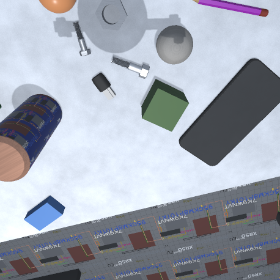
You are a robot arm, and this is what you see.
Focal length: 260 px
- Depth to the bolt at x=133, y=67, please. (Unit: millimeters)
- Around 335 millimeters.
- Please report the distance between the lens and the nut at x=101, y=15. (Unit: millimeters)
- Roughly 303 millimeters.
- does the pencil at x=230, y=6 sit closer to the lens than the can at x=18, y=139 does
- no
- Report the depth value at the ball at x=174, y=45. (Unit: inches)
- 11.5 inches.
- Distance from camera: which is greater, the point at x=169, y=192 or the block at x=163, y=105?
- The point at x=169, y=192 sits farther back.
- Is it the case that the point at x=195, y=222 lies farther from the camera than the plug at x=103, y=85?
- yes
